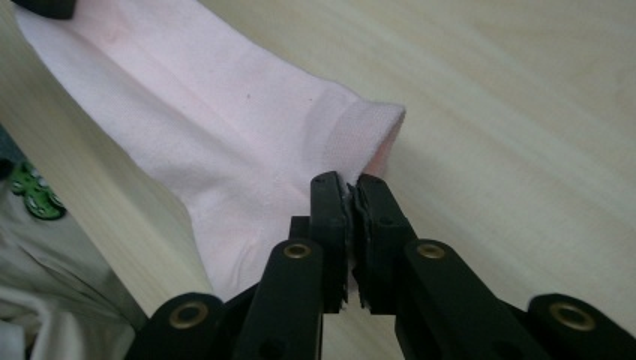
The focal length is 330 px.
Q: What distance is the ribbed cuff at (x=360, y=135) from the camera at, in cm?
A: 9.5 cm.
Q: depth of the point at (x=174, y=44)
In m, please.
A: 0.129 m.
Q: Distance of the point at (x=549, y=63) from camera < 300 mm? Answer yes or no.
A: Yes.
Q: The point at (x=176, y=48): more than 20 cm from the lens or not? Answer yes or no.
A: No.
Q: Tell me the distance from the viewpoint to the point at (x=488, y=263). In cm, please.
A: 15.1 cm.
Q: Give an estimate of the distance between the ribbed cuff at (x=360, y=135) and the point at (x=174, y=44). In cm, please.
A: 8.8 cm.
